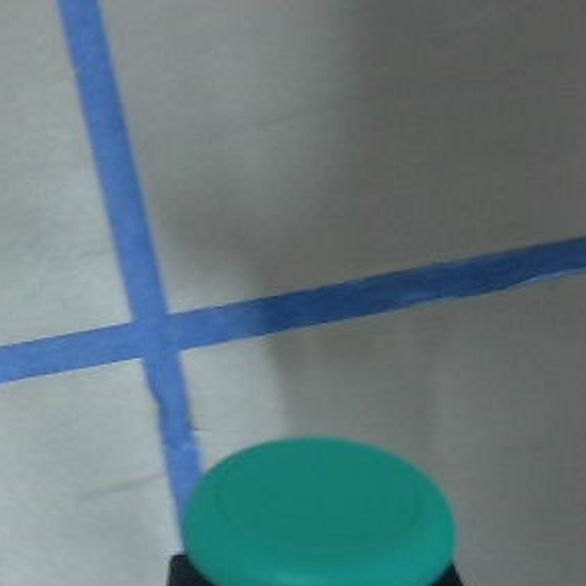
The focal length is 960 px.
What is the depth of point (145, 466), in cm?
26.4
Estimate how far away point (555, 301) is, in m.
0.251
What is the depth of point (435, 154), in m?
0.244
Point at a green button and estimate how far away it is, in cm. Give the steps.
Position in the image: (307, 524)
Edges: (185, 529), (454, 529)
Apparent size = 454 - 185 = 269 px
True size ≈ 3.9 cm
Distance from the camera = focal length · true size / apparent size = 960 · 3.9 / 269 = 13.9 cm
